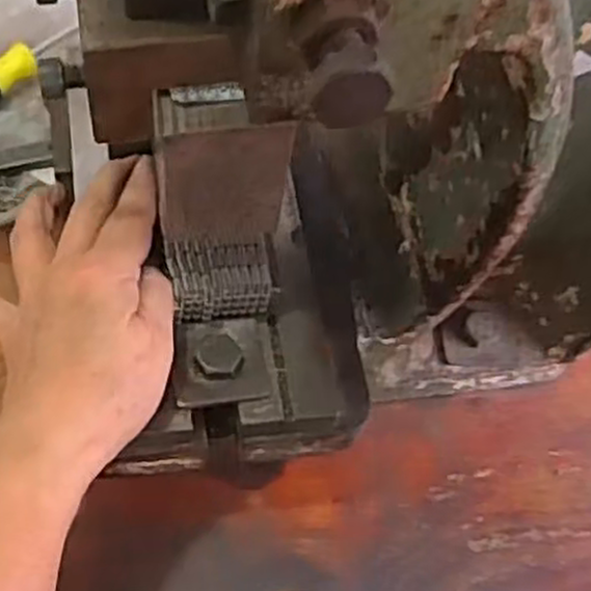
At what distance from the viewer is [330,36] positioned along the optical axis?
187 millimetres

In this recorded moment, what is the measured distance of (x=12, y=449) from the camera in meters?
0.272

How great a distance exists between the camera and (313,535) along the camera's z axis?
15.62 inches

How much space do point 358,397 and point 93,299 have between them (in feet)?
0.417

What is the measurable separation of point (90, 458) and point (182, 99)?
130 millimetres

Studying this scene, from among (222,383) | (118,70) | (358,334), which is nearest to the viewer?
(118,70)

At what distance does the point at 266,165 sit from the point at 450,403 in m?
0.223

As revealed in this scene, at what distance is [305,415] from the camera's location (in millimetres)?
328

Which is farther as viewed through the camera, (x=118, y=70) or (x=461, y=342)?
(x=461, y=342)

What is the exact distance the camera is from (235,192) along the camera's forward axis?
11.29 inches

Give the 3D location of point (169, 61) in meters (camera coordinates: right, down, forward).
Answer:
(-0.039, -0.070, 0.253)

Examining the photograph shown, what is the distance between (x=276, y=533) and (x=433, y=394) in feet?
0.385

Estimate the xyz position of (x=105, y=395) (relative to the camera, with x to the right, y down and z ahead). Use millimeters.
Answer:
(-69, 36, 284)

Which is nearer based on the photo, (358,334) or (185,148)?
(185,148)

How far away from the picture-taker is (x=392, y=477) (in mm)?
420

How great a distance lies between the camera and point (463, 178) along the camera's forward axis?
34.4cm

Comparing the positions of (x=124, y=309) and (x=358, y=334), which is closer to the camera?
(x=124, y=309)

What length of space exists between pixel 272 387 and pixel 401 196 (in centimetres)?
11.7

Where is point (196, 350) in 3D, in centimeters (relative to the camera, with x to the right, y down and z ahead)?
(-4.1, 2.3, 32.9)

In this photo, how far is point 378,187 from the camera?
1.336 ft

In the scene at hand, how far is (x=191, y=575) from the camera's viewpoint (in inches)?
14.83

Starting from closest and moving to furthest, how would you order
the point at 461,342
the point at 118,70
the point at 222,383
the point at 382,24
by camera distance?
the point at 382,24, the point at 118,70, the point at 222,383, the point at 461,342

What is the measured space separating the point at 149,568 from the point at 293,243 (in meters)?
0.176
